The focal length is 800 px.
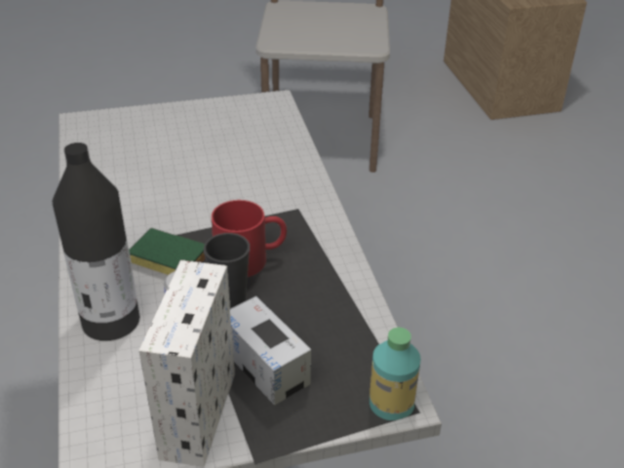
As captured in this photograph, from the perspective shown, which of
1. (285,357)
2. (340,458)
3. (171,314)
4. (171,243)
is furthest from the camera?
(340,458)

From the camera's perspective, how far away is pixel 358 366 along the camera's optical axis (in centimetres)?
115.9

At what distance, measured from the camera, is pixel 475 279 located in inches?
95.01

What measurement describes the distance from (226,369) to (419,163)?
6.364 ft

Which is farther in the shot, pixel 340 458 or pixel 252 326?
pixel 340 458

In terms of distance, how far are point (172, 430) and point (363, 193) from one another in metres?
1.843

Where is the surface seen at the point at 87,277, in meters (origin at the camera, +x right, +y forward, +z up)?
(-0.312, 1.114, -0.060)

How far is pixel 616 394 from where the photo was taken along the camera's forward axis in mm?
2068

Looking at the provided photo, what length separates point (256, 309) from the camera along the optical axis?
3.757 feet

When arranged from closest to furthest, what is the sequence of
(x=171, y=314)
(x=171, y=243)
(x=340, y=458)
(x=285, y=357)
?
(x=171, y=314), (x=285, y=357), (x=171, y=243), (x=340, y=458)

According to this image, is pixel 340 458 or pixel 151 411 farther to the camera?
pixel 340 458

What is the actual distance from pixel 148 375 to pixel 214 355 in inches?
4.18

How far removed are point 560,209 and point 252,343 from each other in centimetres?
186.8

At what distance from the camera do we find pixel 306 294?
1276mm

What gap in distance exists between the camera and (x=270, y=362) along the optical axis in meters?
1.067

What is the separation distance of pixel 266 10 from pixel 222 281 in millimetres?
2011

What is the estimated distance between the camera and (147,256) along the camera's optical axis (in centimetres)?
130.7

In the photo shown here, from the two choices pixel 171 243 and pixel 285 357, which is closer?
pixel 285 357

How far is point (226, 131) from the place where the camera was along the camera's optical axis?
65.42 inches

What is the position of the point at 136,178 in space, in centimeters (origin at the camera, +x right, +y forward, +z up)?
(-33.3, 152.3, 10.5)

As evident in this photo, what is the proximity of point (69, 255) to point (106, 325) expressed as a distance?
130 millimetres

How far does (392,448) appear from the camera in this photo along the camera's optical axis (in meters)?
1.930

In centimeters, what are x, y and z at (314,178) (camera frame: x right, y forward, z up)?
(0.5, 153.0, 10.6)
